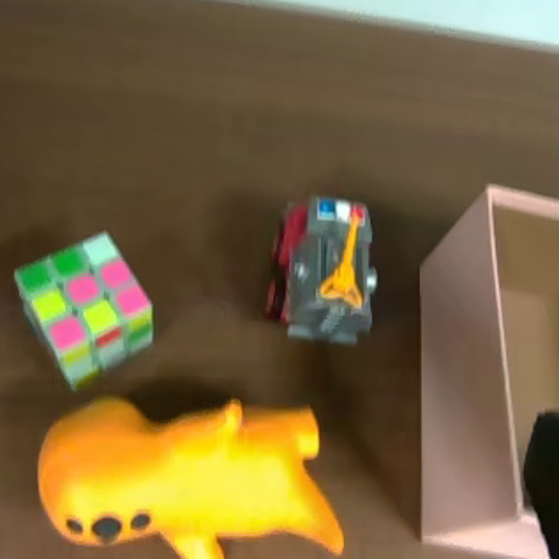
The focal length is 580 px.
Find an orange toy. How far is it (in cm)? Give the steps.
Position in the image: (180, 475)
Endpoints: (37, 478), (311, 478)
Span in the image = 311 − 37 = 274 px
Physical span ≈ 13.0 cm
Depth = focal length × physical span ÷ span in the image = 580 × 13.0 ÷ 274 = 27.5 cm
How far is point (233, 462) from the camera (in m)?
0.272
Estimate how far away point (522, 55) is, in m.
0.604
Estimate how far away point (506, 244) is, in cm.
38.2
